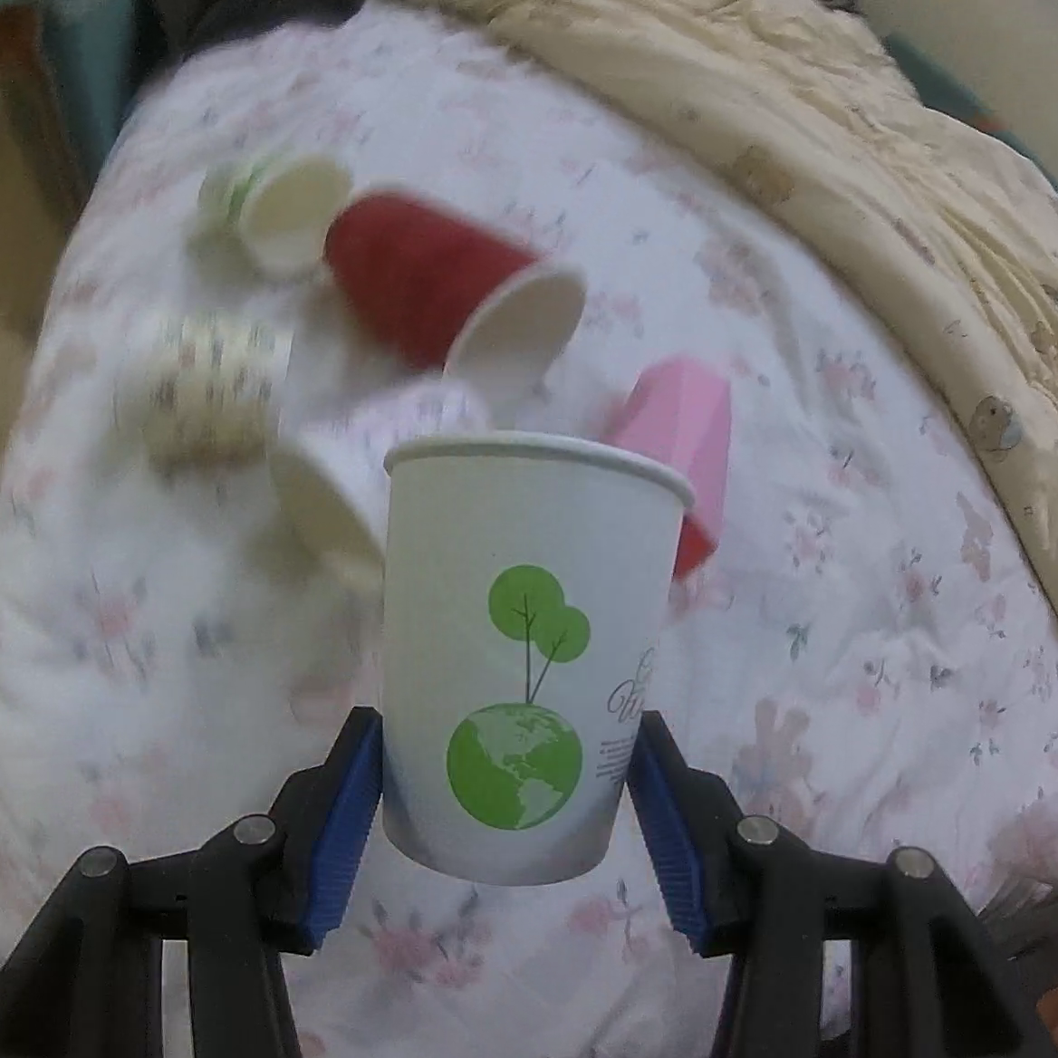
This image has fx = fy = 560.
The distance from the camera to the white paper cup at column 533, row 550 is 89 mm.
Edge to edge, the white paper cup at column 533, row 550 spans 51 mm.
